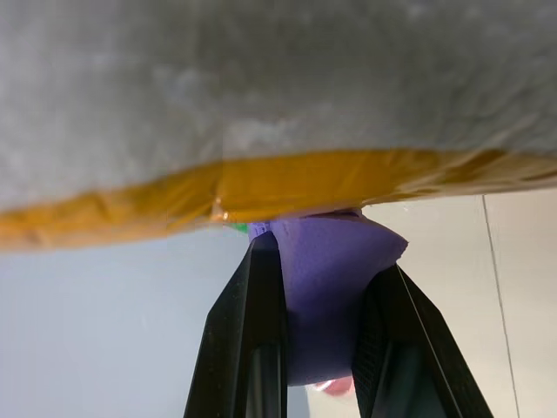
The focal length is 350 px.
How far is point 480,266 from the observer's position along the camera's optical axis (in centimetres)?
29.8

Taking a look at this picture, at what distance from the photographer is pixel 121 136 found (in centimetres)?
6.4

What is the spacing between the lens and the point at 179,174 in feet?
0.21

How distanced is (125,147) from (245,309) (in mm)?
38

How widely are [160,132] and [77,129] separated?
17 millimetres

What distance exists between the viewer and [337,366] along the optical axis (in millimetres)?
80

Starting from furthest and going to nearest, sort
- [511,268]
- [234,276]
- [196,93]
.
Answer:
[511,268]
[234,276]
[196,93]

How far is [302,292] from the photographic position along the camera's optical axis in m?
0.07

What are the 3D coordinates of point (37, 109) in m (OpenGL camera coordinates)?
(-0.046, 0.019, -0.065)

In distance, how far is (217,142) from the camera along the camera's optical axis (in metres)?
0.06

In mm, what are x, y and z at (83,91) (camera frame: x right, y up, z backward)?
(-35, 22, -61)

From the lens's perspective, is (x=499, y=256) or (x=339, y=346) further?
(x=499, y=256)

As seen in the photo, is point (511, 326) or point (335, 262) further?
point (511, 326)

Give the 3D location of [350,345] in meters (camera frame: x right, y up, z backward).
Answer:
(0.016, -0.031, -0.078)

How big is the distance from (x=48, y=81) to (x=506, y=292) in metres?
0.33

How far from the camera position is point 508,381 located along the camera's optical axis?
291 mm

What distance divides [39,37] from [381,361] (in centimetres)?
8.8

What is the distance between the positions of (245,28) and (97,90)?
29 mm

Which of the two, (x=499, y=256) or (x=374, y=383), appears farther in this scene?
(x=499, y=256)

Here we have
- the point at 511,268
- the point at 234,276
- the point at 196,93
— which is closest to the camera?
the point at 196,93

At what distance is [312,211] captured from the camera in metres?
0.06

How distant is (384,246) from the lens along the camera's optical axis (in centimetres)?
7.1
